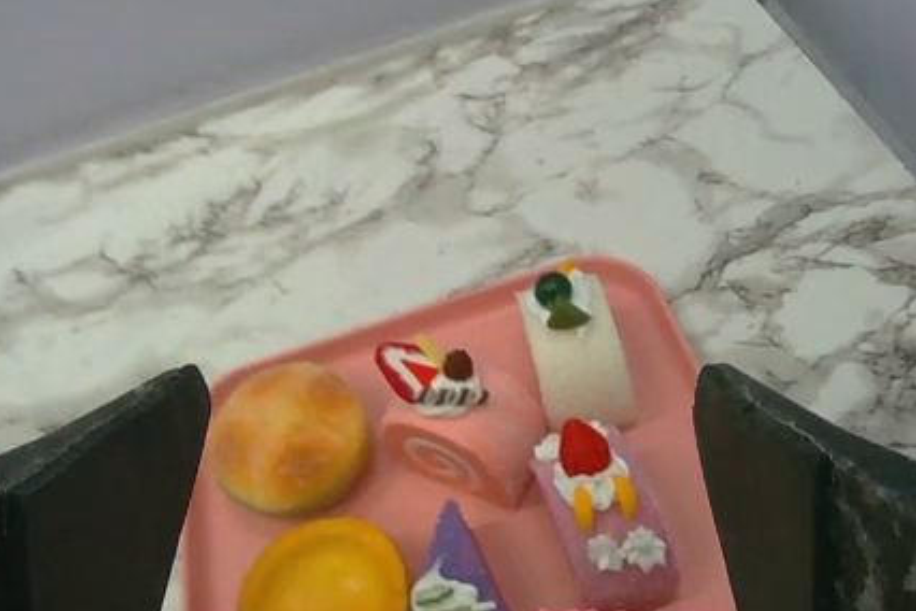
Was the camera aimed too far right to have the pink roll cake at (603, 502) centred? no
If the pink roll cake were pushed sideways toward the image's nearest edge, would it go right or left? right
